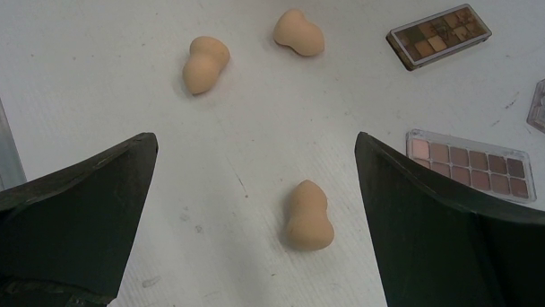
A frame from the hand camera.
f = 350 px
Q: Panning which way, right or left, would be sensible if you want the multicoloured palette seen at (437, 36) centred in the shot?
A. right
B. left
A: A
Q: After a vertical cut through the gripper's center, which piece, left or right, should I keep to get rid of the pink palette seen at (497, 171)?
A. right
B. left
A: B
